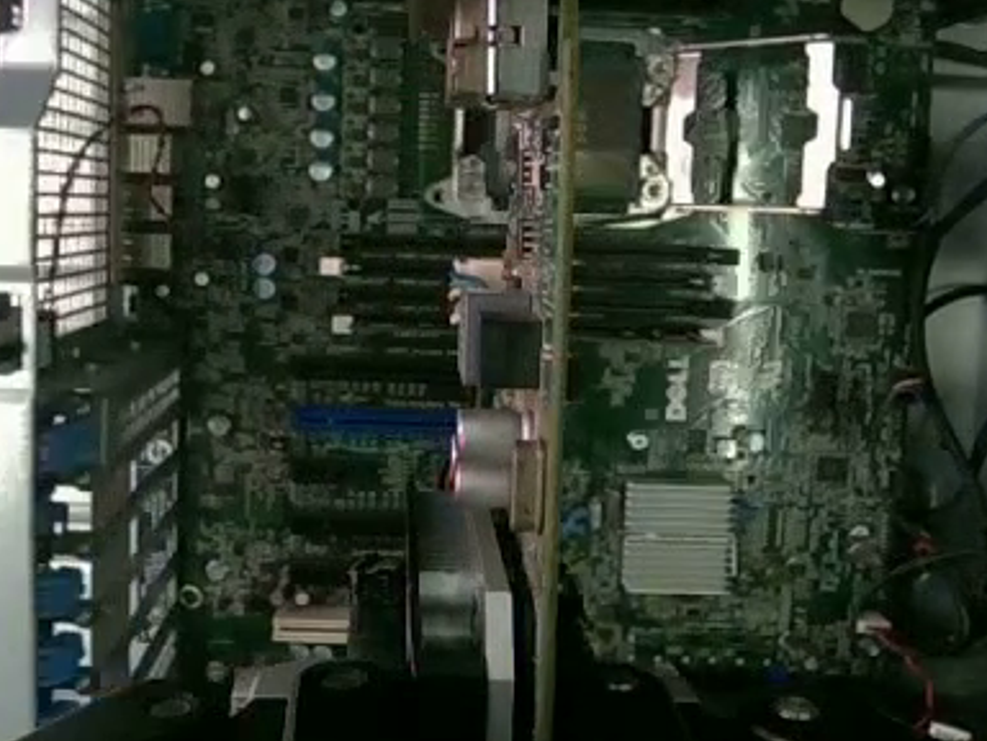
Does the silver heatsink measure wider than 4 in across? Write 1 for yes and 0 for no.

0

